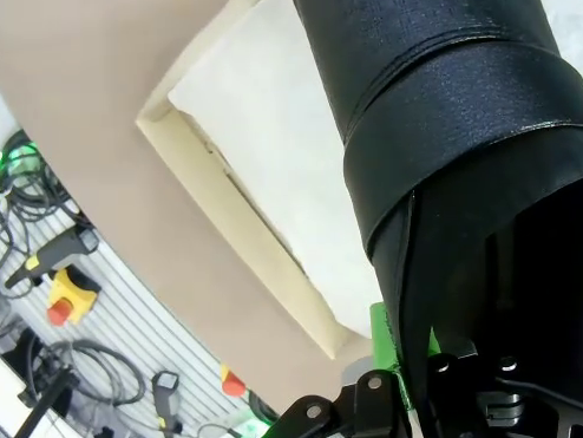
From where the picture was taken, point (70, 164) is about 48.5 centimeters away.
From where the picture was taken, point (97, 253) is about 72.4 centimeters away.
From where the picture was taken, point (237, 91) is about 35.3 centimeters away.
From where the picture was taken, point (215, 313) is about 54.4 centimeters away.
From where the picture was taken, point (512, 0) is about 8.7 centimeters away.
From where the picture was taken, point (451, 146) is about 7.8 centimeters away.
